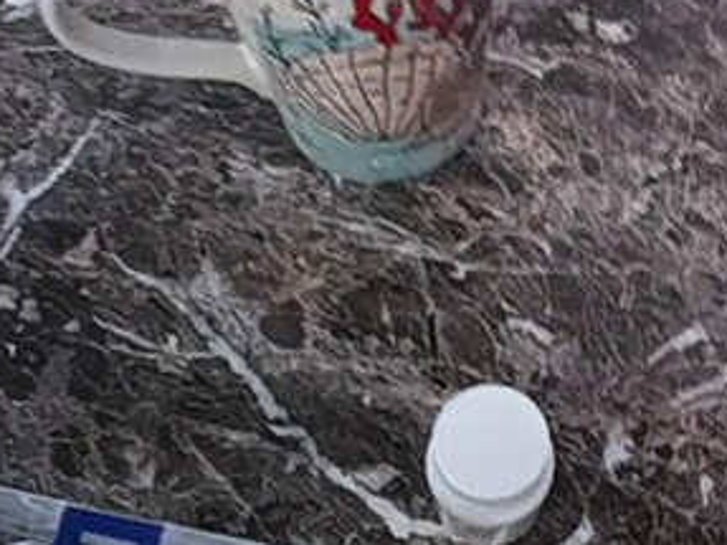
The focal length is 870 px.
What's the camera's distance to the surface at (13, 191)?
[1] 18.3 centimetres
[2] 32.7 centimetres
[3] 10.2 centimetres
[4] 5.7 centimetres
[2]
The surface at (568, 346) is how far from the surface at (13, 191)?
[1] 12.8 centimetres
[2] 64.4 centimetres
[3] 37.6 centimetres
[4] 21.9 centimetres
[4]
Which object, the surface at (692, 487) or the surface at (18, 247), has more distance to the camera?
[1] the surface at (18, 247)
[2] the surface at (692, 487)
[1]
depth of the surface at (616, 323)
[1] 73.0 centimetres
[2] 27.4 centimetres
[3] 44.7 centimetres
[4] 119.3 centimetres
[2]
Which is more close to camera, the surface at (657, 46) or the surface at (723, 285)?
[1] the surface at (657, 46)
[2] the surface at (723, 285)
[2]
